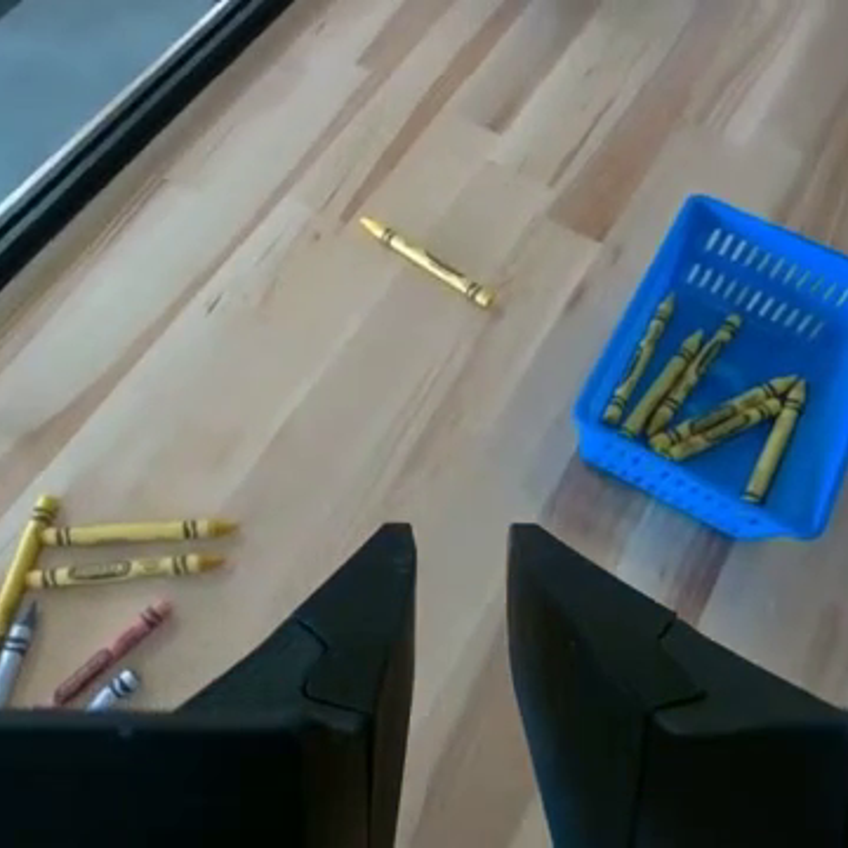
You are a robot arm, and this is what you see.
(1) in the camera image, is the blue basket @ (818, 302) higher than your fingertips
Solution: Yes.
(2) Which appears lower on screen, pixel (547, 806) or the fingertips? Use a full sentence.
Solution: In the picture, pixel (547, 806) appears lower than the fingertips.
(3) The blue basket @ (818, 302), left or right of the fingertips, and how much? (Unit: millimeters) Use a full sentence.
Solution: The side offset from the fingertips to the blue basket @ (818, 302) works out to 208 mm to the right.
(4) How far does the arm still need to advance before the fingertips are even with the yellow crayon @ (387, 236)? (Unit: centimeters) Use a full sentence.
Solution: In the pointing direction, the distance still to close between the jaws and the yellow crayon @ (387, 236) is 36.0 cm.
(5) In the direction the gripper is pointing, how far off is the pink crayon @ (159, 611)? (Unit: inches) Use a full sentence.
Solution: Looking down the gripper's axis, the fingertips are behind the pink crayon @ (159, 611) by 8.1 in.
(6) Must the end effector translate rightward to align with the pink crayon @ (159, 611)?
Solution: no
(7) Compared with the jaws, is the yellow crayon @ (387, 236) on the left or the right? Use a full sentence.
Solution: Horizontally, the yellow crayon @ (387, 236) is offset from the gripper to the left.
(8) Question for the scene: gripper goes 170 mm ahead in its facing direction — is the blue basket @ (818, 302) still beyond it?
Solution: yes
